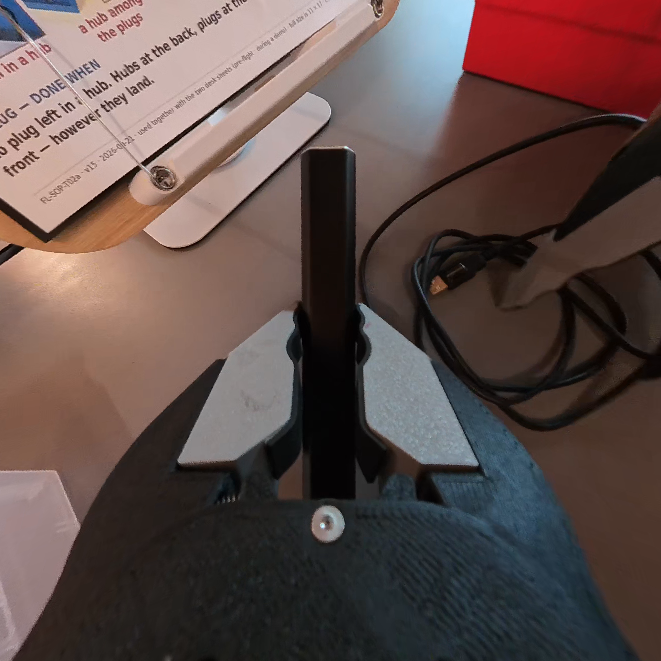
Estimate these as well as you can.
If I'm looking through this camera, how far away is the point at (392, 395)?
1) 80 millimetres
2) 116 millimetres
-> 1
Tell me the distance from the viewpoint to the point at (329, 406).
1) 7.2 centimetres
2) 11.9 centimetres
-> 2
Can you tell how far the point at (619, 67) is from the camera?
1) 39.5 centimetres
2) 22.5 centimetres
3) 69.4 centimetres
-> 2
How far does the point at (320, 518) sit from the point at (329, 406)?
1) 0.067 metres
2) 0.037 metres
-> 1
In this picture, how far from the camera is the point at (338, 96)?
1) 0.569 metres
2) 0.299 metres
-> 2
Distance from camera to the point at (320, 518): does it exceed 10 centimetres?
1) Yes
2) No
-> 2
